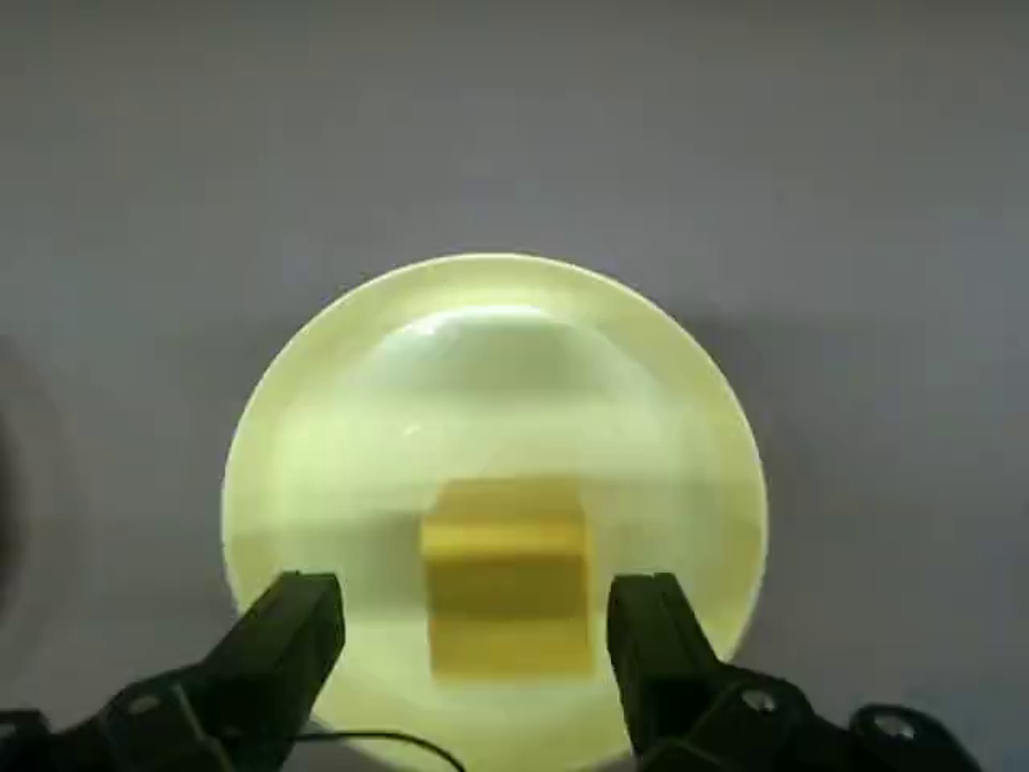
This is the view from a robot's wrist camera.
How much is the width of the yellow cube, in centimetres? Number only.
4.7
